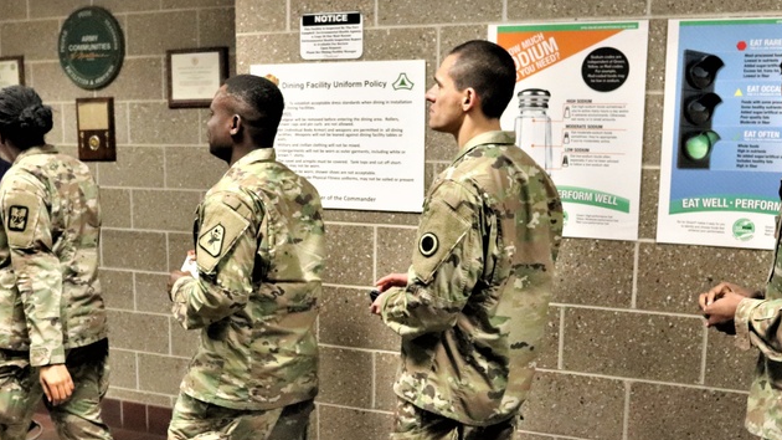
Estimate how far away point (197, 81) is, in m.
4.656
